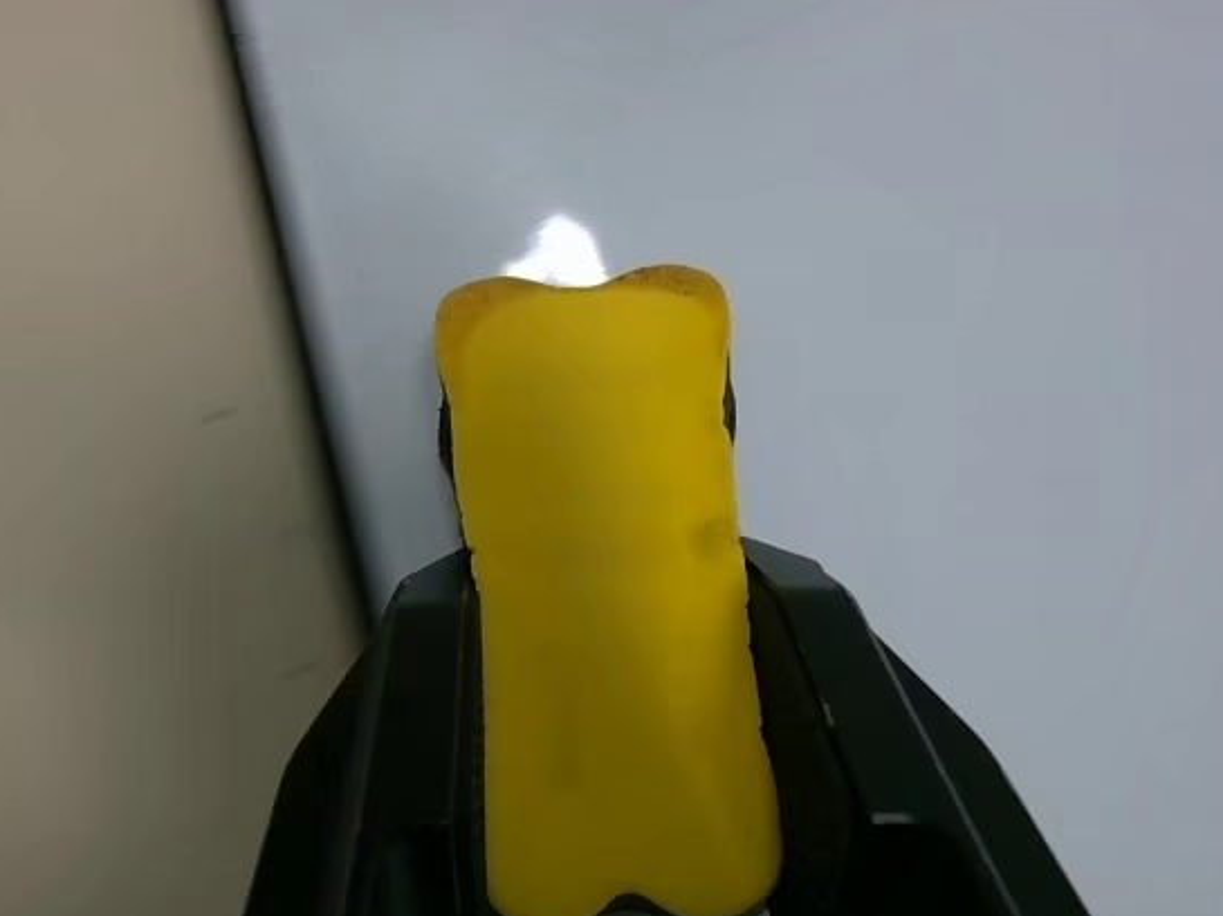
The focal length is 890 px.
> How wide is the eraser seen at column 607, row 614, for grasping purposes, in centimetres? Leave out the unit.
2.5
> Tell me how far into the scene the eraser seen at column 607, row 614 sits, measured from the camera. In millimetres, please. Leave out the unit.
81
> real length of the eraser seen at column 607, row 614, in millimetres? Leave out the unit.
60
